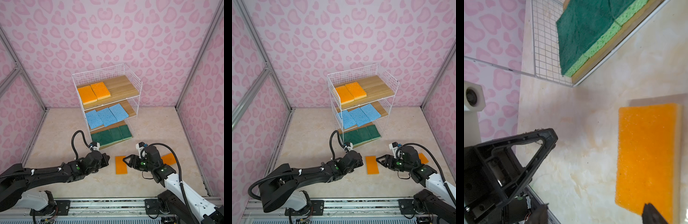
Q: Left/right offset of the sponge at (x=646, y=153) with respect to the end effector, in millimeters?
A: right by 59 mm
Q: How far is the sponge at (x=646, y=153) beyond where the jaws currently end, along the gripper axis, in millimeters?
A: roughly 80 mm
